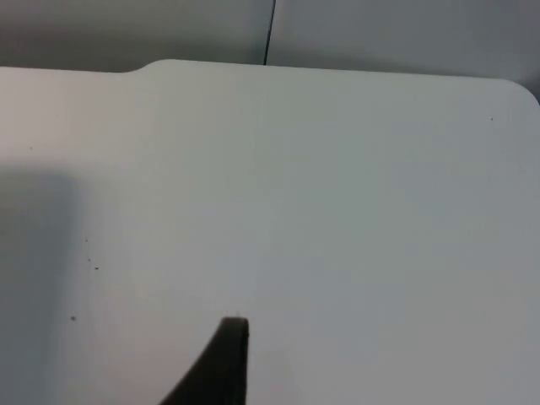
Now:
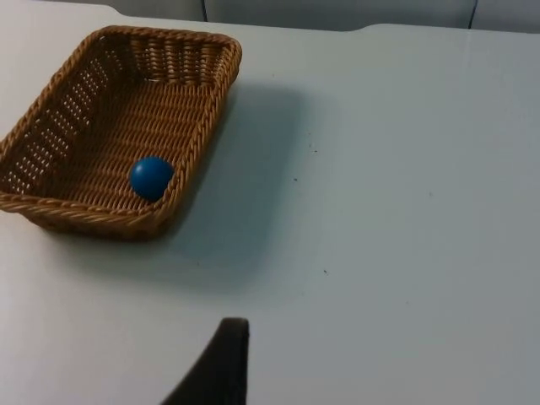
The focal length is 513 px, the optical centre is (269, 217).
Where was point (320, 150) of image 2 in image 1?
[103, 264]
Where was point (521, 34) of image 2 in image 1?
[317, 68]
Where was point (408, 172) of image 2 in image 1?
[210, 283]
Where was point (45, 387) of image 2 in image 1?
out of view
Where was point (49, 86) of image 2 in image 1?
out of view
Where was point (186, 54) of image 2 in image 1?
out of view
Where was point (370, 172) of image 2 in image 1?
[166, 290]
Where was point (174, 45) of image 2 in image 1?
out of view
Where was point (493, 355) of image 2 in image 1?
out of view
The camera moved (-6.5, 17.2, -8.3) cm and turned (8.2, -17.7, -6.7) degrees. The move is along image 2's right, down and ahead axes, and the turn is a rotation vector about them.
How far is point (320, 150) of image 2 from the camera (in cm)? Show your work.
Same point in image 1: (103, 264)
Lens distortion: small
With the camera's turn undone = (103, 264) rotated by (-8.2, 17.7, 6.7) degrees = (257, 325)
Disparity in y = 325 - 150 = 175 px
Pixels from centre = 325 - 217 = 108 px
Depth = (focal length · move down - pixels from centre · move ahead) / disparity = (513 · 17.2 - 108 · (-8.3)) / 175 = (8823.6 - (-896.4)) / 175 = 9720 / 175 = 55.5 cm
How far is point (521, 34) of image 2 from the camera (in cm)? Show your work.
Same point in image 1: (317, 68)
Lens distortion: small
With the camera's turn undone = (317, 68) rotated by (-8.2, 17.7, 6.7) degrees = (497, 153)
Disparity in y = 153 - 34 = 119 px
Pixels from centre = 153 - 217 = -64 px
Depth = (focal length · move down - pixels from centre · move ahead) / disparity = (513 · 17.2 - (-64) · (-8.3)) / 119 = (8823.6 - 531.2) / 119 = 8292.4 / 119 = 69.7 cm
